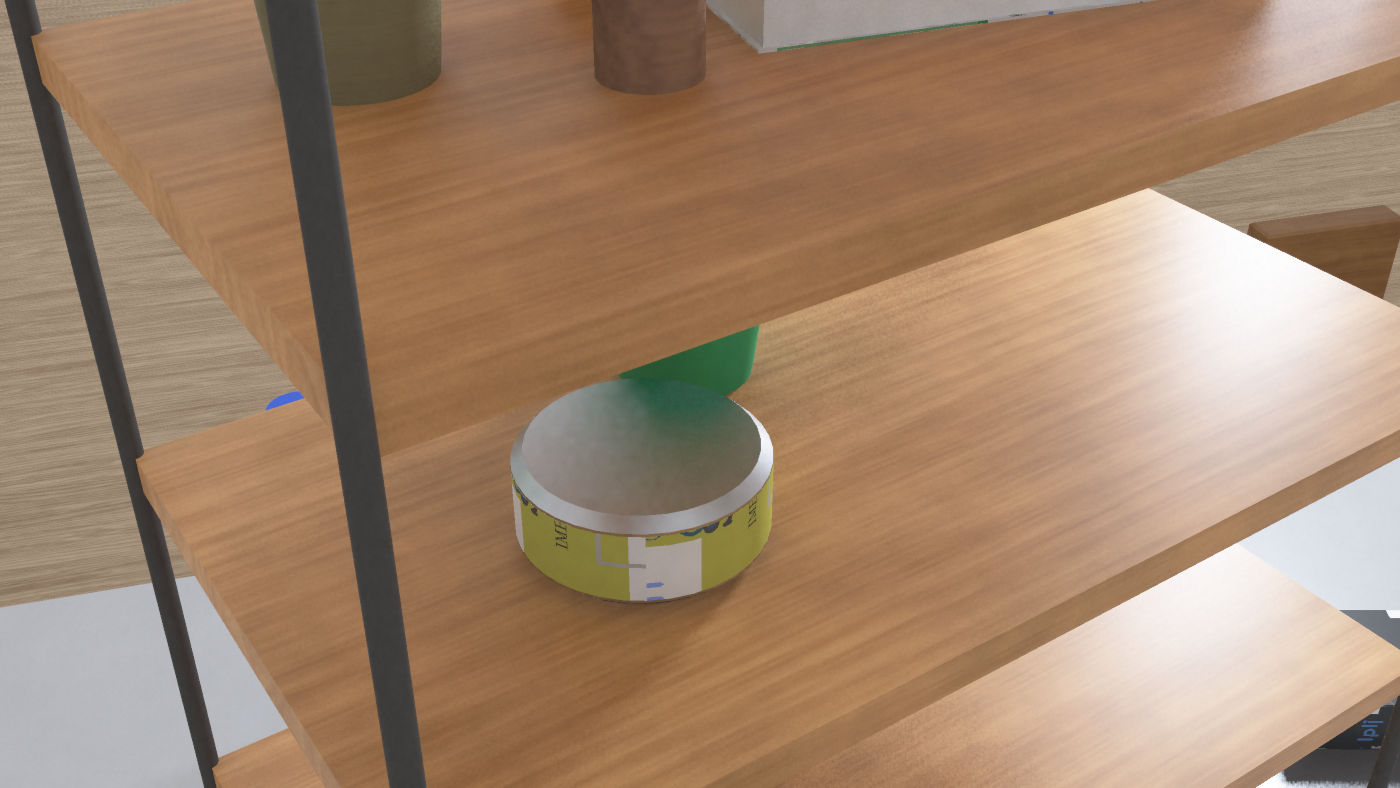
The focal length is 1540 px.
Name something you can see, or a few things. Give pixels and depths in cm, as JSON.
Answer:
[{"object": "can", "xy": [642, 490], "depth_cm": 47.3}]

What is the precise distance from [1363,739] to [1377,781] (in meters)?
0.158

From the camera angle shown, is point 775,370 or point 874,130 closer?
point 874,130

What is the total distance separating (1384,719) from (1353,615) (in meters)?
0.076

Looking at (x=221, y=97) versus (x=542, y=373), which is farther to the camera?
(x=221, y=97)

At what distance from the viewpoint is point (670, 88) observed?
42.3cm

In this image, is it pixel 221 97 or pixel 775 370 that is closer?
pixel 221 97

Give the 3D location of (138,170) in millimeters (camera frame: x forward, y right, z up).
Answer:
(392, -143, 57)

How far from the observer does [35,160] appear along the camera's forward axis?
10.992ft

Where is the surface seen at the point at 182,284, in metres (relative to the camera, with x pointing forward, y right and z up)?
(2.887, -0.972, 0.206)

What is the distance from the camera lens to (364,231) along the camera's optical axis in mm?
355

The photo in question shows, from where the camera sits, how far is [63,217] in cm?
49.4

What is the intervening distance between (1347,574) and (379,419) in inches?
33.91

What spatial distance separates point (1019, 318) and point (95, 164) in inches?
122.00

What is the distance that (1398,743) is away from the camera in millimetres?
707

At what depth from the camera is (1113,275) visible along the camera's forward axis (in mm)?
661

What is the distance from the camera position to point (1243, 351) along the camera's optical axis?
0.609 metres

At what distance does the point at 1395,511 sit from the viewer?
3.477 feet
